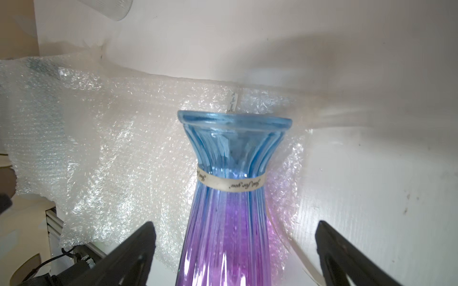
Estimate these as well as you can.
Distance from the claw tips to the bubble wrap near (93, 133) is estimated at thirty-eight centimetres.
